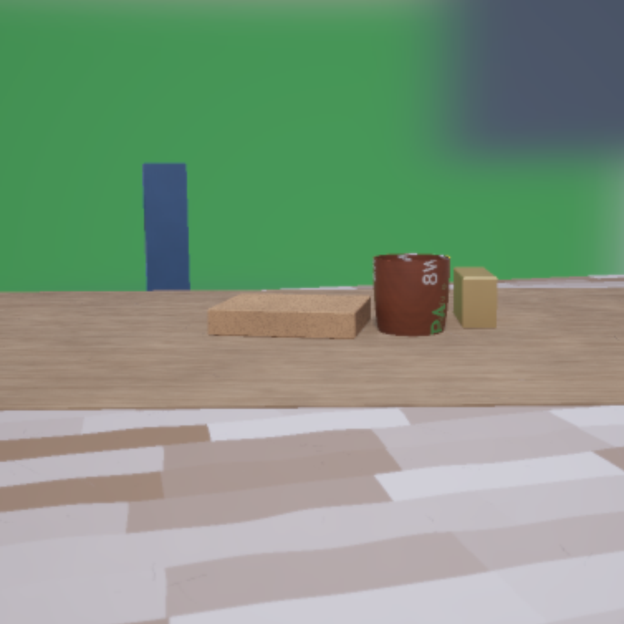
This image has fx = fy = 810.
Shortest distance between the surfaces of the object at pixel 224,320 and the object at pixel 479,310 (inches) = 2.4
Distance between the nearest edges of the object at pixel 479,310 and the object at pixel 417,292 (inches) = 0.4
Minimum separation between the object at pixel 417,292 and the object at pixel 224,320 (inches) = 0.3
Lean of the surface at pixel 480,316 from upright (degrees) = 0
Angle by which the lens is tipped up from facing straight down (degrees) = 81
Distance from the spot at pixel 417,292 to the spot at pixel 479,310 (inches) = 2.2
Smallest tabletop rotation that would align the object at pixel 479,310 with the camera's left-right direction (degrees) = 86
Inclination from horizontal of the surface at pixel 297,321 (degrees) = 90
